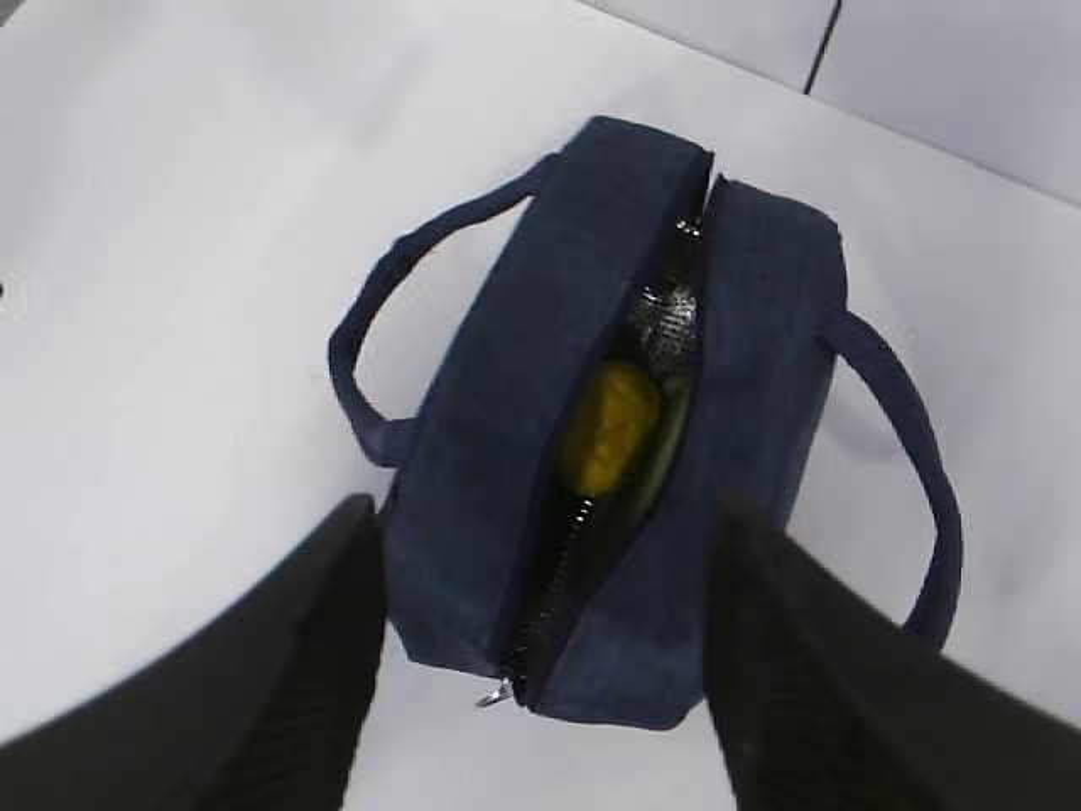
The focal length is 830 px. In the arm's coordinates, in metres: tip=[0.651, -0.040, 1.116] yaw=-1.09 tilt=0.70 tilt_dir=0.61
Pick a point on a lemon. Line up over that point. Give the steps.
Lemon: at (608, 423)
Spot straight below the gripper: (580, 576)
Gap right in the picture: about 0.011 m
Gap up in the picture: about 0.070 m
Picture right, in the arm's axes = (cos(yaw), sin(yaw)) = (cos(-1.09), sin(-1.09)) = (0.462, -0.887)
Picture up, in the arm's axes = (-sin(yaw), cos(yaw)) = (0.887, 0.462)
Move = gap right * picture right + gap up * picture up = 0.011 * (0.462, -0.887) + 0.070 * (0.887, 0.462) = (0.067, 0.023) m
Goal = tip + move = (0.651, -0.040) + (0.067, 0.023) = (0.718, -0.017) m
Length of the move = sqrt(0.067^2 + 0.023^2) = 0.071 m
Lined up already (within 0.02 m)? 0.071 >= 0.02, so no
